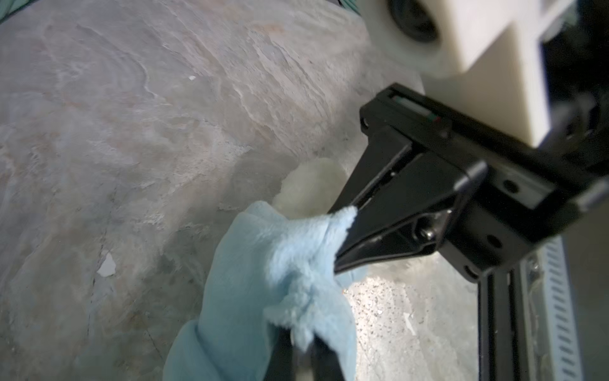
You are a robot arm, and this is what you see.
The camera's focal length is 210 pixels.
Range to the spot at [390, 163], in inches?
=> Roughly 4.0 inches.
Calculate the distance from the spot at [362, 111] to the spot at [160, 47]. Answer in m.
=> Roughly 0.348 meters.
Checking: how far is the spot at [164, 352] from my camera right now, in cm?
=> Roughly 19.1 centimeters.
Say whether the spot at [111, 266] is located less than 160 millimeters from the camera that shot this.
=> No.
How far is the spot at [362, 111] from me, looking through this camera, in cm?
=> Roughly 12.8 centimeters.
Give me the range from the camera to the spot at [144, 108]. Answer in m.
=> Roughly 0.277 meters.
